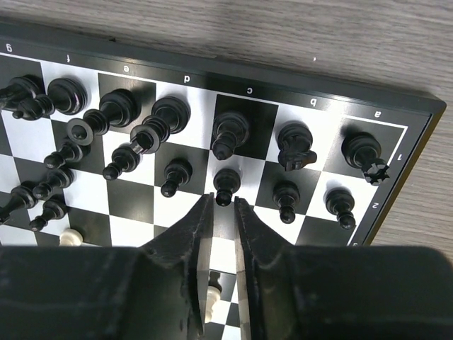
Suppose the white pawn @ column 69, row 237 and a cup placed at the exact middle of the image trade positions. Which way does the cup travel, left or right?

left

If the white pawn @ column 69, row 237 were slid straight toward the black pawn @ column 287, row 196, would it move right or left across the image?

right

